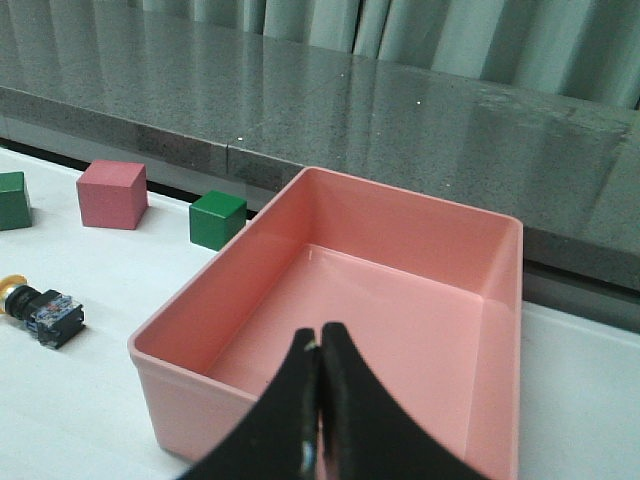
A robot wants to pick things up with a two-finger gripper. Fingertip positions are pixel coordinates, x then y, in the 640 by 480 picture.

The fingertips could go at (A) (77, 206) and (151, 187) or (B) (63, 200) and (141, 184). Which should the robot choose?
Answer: A

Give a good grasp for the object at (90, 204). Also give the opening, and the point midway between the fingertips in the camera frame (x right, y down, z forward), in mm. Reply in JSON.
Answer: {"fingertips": [[76, 205], [151, 187]], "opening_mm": 90, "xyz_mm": [-241, -39, 594]}

